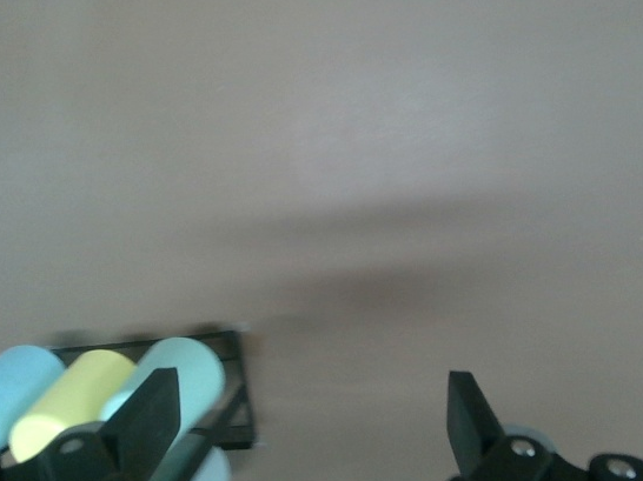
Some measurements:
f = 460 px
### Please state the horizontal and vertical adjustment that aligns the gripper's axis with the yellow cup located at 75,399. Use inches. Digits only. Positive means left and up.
(8.1, -4.3)

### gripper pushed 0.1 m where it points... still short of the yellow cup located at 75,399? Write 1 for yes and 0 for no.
1

